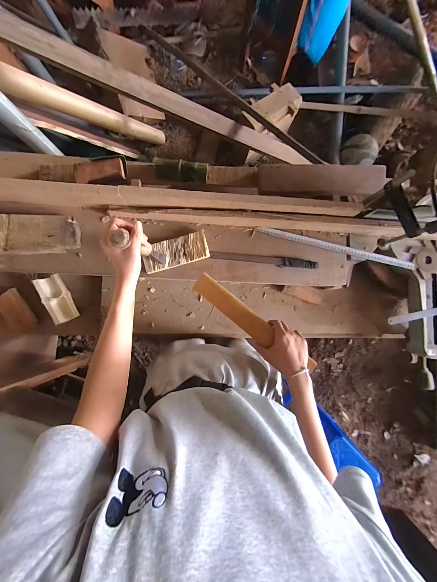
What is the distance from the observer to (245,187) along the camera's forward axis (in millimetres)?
650

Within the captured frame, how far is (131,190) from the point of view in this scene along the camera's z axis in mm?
503

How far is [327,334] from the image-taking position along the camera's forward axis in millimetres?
719

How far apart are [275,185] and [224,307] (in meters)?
0.439

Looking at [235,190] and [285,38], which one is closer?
[235,190]

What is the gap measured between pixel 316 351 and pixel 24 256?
141.1 cm

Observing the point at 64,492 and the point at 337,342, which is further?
the point at 337,342

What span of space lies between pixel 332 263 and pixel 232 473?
22.68 inches

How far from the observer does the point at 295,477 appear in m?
0.204

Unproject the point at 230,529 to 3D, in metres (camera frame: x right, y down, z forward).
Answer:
(0.009, 0.182, 0.161)

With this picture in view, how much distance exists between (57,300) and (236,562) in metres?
0.644

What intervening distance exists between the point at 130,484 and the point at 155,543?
55mm

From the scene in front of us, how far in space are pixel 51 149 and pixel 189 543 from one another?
103.3cm

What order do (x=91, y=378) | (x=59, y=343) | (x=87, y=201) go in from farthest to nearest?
1. (x=59, y=343)
2. (x=87, y=201)
3. (x=91, y=378)

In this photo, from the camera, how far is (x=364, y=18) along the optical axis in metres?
1.501

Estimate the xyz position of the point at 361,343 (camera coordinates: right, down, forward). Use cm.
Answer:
(88.9, 32.8, 131.2)

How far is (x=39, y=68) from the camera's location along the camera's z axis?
3.324 feet

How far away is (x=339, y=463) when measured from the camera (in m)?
0.805

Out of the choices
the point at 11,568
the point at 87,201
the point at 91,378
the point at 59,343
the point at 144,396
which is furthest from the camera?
the point at 59,343

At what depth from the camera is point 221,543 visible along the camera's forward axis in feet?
0.497

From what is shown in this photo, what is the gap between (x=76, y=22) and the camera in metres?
1.224

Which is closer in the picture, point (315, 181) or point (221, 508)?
point (221, 508)

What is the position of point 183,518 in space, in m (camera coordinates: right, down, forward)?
(-0.026, 0.170, 0.159)
